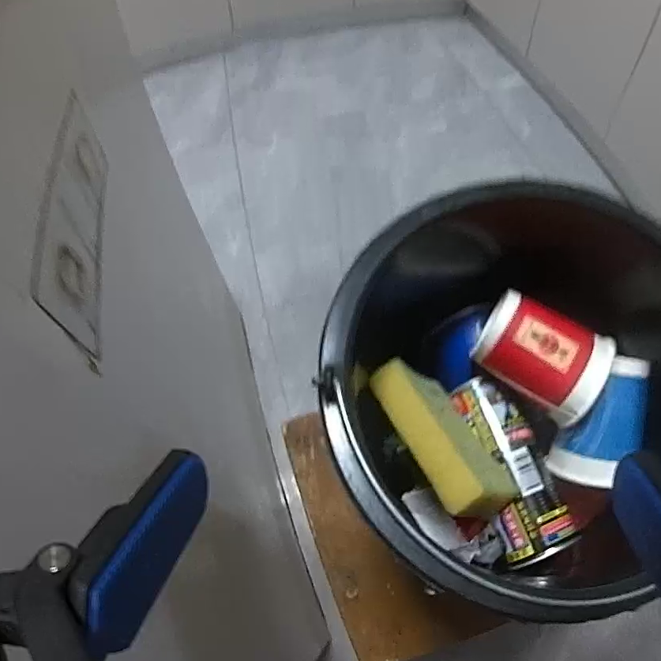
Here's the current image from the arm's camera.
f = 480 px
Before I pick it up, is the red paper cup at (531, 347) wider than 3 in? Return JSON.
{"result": false}
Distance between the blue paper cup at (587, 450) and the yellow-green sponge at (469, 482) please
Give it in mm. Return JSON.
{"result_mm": 101}
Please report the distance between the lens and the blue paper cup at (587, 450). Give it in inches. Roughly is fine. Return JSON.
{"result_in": 12}
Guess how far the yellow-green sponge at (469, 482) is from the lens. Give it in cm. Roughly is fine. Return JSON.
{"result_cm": 25}
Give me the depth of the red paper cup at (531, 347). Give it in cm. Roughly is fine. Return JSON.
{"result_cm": 30}
